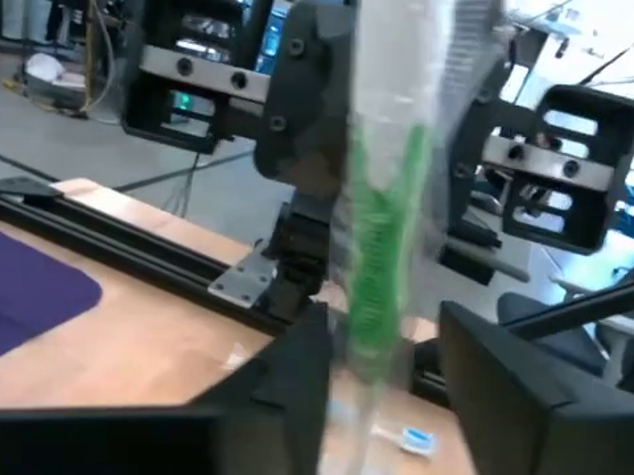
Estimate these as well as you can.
Q: Could you estimate how far pixel 226,42 is from the camera?
A: 16.6 cm
Q: Need depth of pixel 124,206 from the camera.
A: 62.0 cm
Q: What's the distance from my viewpoint to pixel 206,31?
A: 16.5 cm
Q: Pixel 112,395 is how far from the camera?
A: 32.8 cm
Q: the depth at pixel 266,381?
A: 6.6 cm
Q: From where this photo was taken, how far away is pixel 90,29?
A: 399.1 cm
